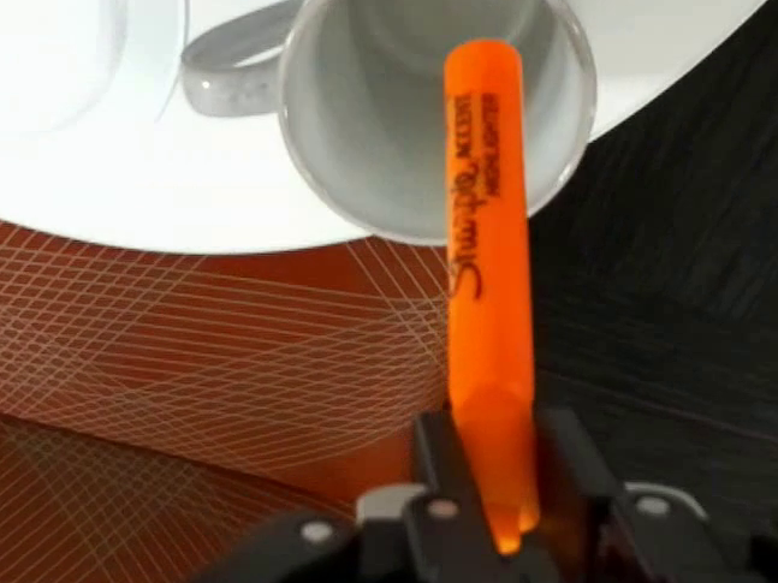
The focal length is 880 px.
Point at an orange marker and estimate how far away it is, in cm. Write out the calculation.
Pixel: (485, 96)
Opposite edges: (450, 299), (529, 296)
Apparent size = sqrt((529 - 450)^2 + (299 - 296)^2) = 79 px
Physical size ≈ 1.6 cm
Depth = focal length * physical size / apparent size = 880 * 1.6 / 79 = 17.8 cm
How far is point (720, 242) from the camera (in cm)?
121.5
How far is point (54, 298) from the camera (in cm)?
80.6
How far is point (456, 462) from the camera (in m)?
0.145
